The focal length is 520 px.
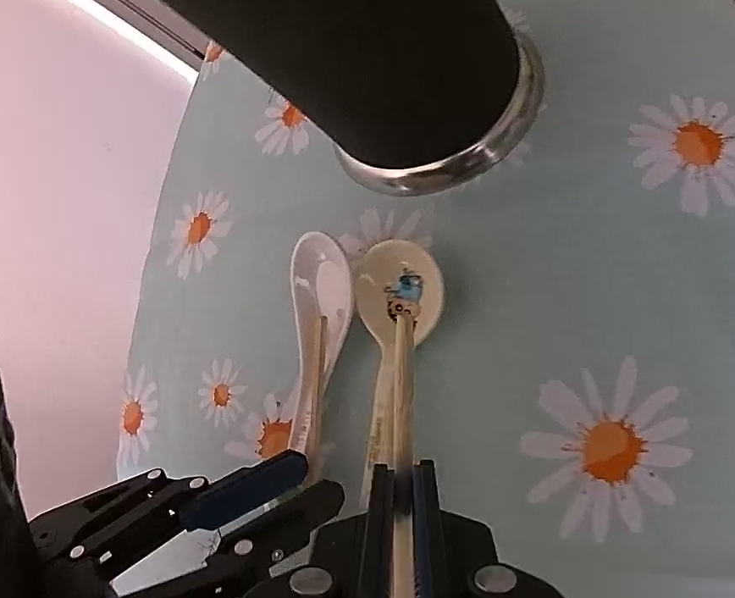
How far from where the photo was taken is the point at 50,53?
122.1 centimetres

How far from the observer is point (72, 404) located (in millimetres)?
1329

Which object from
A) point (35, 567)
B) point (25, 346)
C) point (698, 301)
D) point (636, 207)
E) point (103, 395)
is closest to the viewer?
point (35, 567)

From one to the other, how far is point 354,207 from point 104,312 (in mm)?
1423

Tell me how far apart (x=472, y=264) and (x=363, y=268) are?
0.157 ft

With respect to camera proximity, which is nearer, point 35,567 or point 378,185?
point 35,567

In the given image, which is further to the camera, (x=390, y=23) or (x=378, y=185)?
(x=378, y=185)

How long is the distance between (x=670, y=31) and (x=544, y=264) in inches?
5.62

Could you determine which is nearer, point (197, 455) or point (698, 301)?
point (698, 301)

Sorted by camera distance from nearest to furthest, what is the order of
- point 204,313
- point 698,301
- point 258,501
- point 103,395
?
point 698,301 → point 258,501 → point 204,313 → point 103,395

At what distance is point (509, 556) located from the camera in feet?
0.587

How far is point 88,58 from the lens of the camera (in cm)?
133.6

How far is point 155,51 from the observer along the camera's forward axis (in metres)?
1.540

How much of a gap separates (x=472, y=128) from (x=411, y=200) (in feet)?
0.155

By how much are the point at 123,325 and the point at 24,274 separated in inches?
14.89

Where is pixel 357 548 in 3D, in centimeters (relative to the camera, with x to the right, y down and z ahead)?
(-0.2, 4.7, 9.0)

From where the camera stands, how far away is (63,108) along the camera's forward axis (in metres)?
1.292

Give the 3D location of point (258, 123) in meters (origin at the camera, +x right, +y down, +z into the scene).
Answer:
(-0.074, -0.120, 0.336)

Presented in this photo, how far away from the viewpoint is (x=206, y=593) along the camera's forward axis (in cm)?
15.1

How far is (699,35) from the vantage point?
193 millimetres

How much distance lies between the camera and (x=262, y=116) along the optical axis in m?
0.335

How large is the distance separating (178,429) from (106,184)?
4.650 feet

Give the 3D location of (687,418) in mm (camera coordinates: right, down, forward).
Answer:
(116, 41, 160)
